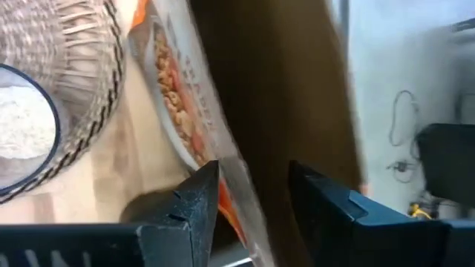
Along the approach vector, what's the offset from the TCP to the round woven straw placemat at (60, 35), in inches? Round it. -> 8 inches.
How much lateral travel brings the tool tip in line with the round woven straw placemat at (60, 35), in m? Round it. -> Left: 0.22 metres.
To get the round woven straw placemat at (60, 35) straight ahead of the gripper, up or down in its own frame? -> Up.
